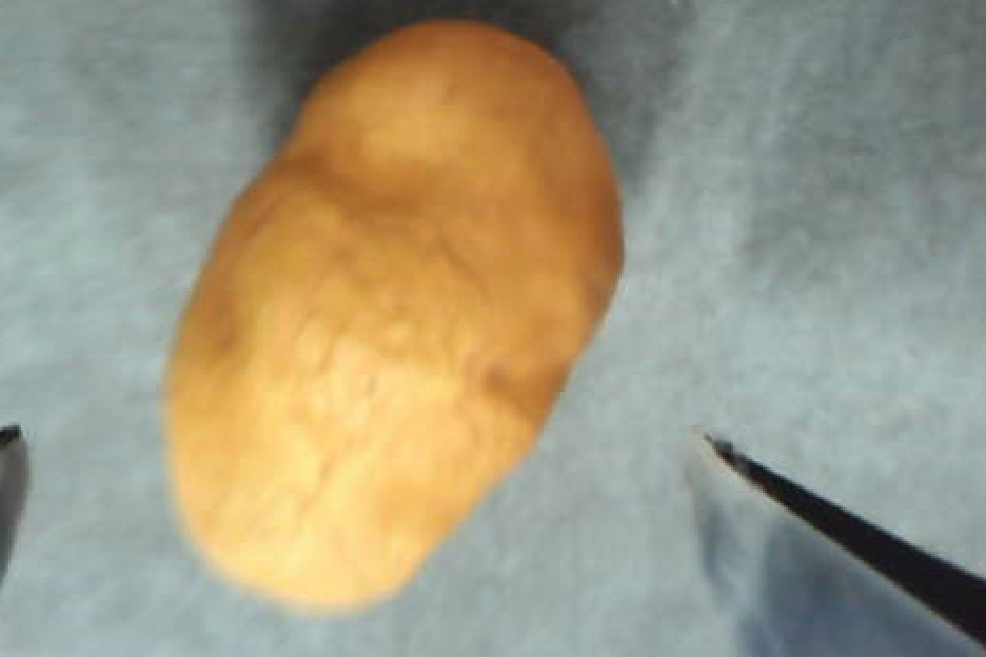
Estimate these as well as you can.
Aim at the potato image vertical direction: up
